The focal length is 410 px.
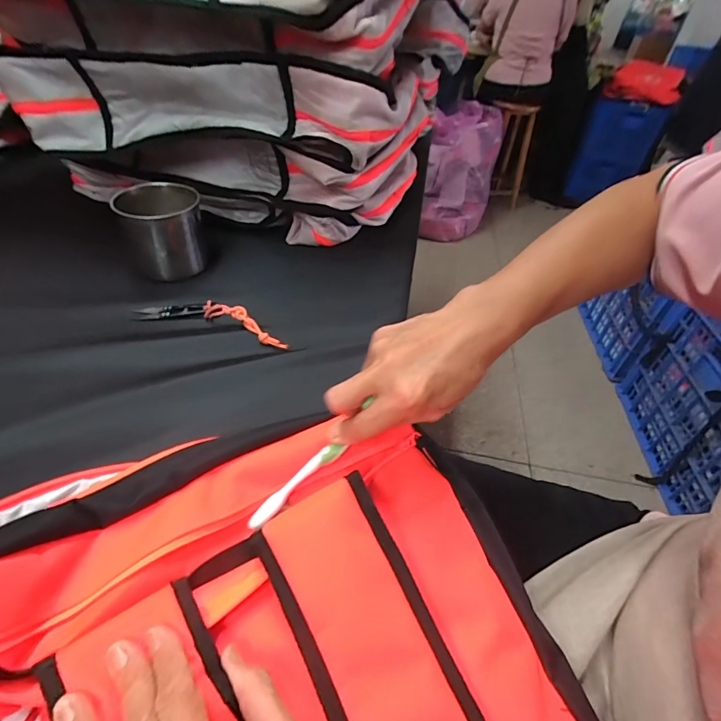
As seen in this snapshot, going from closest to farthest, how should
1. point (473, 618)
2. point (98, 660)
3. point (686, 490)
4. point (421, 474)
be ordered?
point (98, 660) < point (473, 618) < point (421, 474) < point (686, 490)

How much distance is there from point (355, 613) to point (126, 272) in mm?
512

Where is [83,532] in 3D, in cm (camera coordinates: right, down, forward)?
(-18.5, 11.5, 27.5)

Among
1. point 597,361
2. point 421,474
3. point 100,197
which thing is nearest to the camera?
point 421,474

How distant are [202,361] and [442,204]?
2.06 metres

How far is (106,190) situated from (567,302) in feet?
2.41

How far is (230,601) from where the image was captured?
265 mm

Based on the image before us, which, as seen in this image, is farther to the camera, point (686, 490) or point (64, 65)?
point (686, 490)

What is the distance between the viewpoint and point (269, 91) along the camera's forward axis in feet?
1.61

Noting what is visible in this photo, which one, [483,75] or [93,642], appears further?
[483,75]

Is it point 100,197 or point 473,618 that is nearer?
point 473,618

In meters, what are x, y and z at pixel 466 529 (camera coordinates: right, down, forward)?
(0.081, 0.128, 0.312)

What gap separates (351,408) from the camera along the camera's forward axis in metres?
0.28

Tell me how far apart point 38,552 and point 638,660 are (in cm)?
41.7

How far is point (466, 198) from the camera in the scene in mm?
2278

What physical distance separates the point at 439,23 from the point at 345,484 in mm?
923

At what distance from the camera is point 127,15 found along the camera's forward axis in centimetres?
48.3

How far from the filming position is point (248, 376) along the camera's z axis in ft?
1.44

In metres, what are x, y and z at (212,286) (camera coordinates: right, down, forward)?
(-0.198, -0.099, 0.549)

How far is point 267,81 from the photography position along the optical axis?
0.48m

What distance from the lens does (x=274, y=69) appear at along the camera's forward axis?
0.47 meters

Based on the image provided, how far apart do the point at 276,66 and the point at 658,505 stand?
1.44 meters

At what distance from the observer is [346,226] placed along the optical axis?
0.62 metres
